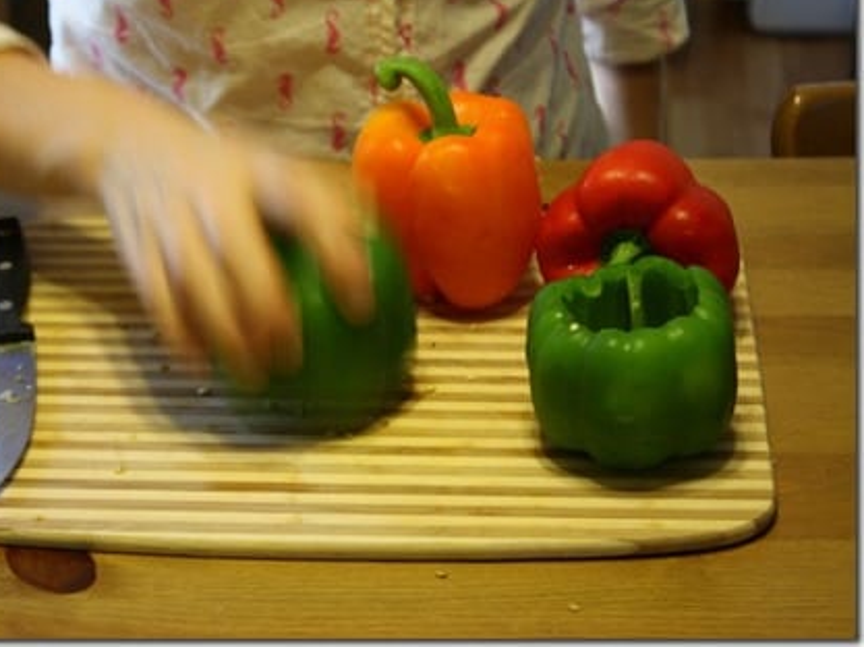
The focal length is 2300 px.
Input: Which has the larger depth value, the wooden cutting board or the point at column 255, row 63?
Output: the point at column 255, row 63
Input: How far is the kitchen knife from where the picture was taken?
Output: 114.3 centimeters
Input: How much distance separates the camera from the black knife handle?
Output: 120.1 centimeters
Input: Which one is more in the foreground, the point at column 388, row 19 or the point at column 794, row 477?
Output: the point at column 794, row 477
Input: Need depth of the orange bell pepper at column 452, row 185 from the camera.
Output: 115.9 centimeters
